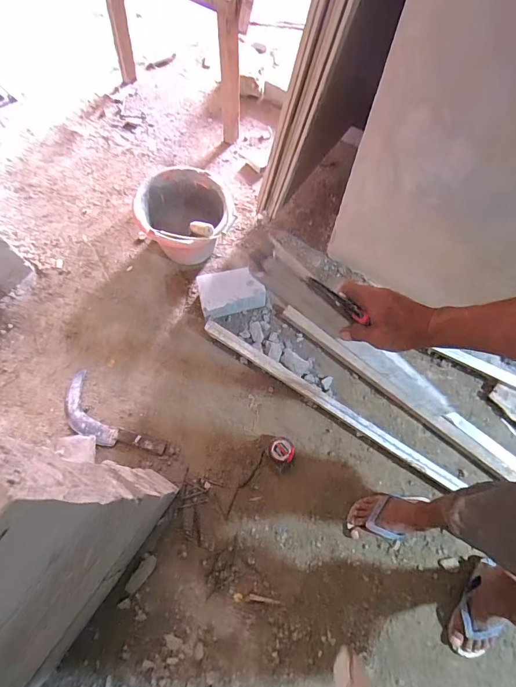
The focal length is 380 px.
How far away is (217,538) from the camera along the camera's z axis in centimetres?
100.3

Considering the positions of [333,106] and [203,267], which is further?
[203,267]

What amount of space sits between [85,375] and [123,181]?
774 mm

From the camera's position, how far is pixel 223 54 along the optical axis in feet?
4.203

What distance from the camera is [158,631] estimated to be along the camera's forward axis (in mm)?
933

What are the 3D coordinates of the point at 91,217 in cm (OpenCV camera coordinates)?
(-60.5, -45.8, 138.1)

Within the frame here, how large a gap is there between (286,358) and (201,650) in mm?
771

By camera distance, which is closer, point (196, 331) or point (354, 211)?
point (354, 211)

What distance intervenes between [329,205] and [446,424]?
838mm

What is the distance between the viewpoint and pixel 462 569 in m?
0.987

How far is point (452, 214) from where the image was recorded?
90.2 centimetres

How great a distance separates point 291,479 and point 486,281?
0.743m

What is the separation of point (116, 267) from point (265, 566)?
102.9 cm

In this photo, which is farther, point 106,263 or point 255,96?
point 255,96

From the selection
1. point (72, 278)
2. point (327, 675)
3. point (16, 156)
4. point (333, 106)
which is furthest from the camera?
point (16, 156)

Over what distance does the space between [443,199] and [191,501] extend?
39.11 inches

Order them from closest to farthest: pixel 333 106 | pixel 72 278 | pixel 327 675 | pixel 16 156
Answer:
pixel 327 675 < pixel 333 106 < pixel 72 278 < pixel 16 156

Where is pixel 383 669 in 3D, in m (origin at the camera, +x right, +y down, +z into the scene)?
(0.300, 0.781, 0.908)

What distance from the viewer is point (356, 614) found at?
953mm

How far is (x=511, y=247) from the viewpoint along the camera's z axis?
871mm

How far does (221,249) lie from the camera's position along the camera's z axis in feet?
4.360

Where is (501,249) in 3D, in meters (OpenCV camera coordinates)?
(0.570, -0.220, 0.891)

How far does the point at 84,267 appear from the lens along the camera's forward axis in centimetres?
129.5
